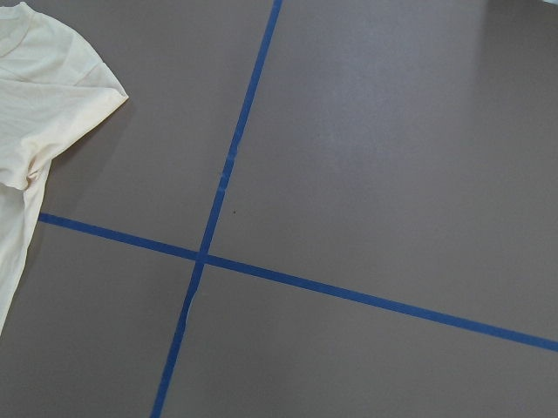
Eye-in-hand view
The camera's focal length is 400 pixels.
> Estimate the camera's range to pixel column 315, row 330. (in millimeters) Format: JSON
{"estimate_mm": 419}
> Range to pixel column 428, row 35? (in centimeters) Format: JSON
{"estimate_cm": 48.4}
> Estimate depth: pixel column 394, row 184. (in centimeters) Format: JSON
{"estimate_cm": 44.9}
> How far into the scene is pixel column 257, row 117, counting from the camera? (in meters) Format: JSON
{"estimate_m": 0.466}
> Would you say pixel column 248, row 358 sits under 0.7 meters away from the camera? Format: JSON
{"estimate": true}
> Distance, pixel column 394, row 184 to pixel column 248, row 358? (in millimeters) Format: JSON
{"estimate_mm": 244}
